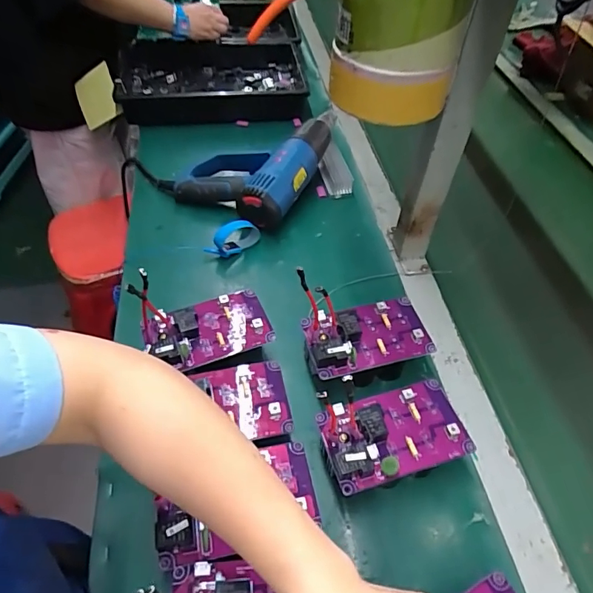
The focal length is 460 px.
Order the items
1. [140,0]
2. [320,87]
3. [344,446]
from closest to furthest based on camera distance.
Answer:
[344,446] → [140,0] → [320,87]

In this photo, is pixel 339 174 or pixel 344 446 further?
pixel 339 174

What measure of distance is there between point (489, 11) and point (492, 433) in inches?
16.79

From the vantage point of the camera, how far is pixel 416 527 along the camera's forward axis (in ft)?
1.484

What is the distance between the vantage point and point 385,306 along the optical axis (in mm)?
553

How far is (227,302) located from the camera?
0.546 m

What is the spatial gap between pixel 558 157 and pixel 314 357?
32.38 inches

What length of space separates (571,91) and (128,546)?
3.889ft

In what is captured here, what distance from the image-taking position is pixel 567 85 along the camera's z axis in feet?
3.378

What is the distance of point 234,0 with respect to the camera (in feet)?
3.544

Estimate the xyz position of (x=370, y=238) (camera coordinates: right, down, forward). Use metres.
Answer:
(0.115, -0.090, 0.712)

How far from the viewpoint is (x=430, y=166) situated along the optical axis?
55.5 cm

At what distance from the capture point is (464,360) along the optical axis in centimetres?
57.8

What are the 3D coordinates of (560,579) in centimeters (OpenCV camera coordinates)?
(24.5, 26.2, 42.6)

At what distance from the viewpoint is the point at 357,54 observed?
0.429 m

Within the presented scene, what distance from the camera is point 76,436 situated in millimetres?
275

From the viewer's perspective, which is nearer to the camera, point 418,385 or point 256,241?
point 418,385

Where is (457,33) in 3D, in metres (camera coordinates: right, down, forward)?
(0.148, -0.242, 0.422)

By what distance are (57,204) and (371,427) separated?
1.011 meters

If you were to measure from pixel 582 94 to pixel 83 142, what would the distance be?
1077 millimetres

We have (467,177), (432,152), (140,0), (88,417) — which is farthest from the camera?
(140,0)

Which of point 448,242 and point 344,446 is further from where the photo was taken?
point 448,242

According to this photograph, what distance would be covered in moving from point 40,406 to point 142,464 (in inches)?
2.63
